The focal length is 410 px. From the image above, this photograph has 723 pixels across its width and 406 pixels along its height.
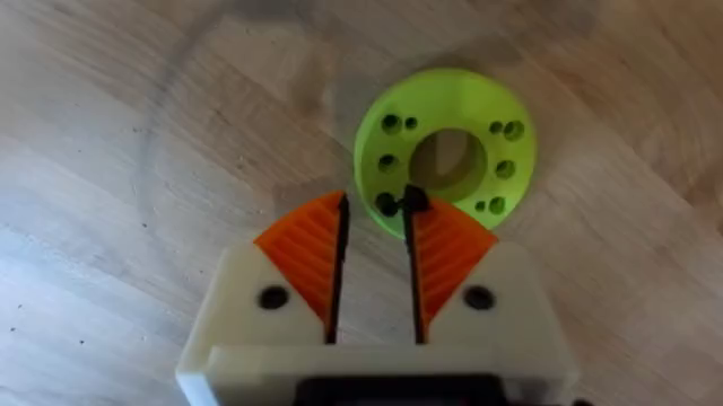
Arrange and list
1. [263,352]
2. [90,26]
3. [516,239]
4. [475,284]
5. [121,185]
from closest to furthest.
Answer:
[263,352]
[475,284]
[90,26]
[121,185]
[516,239]

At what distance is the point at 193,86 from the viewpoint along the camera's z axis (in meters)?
0.194

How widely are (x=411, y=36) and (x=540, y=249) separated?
141 mm

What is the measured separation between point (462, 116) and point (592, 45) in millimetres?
76

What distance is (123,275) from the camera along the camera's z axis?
0.752ft

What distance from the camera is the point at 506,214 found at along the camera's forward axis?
0.210 metres

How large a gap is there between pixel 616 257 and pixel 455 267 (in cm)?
14.8

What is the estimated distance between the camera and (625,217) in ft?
0.776

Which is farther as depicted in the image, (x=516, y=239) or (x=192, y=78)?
(x=516, y=239)

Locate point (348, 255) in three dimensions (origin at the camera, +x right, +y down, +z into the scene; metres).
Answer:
(-0.010, 0.033, 0.233)

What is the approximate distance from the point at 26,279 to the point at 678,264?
37.7cm

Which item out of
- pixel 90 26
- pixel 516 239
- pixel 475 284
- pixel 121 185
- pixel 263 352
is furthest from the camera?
pixel 516 239

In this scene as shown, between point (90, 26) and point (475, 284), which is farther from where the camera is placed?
point (90, 26)

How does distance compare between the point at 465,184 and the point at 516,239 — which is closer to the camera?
the point at 465,184

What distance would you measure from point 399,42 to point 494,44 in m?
0.045

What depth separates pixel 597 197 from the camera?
23.1cm

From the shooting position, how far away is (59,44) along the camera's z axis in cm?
18.4

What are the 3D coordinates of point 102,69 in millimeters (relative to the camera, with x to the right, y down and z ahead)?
(-121, -59, 189)

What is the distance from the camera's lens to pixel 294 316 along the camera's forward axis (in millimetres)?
135

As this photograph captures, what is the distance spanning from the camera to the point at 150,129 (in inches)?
7.88

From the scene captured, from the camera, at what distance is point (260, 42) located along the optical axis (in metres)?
0.189

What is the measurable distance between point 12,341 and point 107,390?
0.061 metres

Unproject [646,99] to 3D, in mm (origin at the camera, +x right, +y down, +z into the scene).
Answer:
(144, -50, 212)
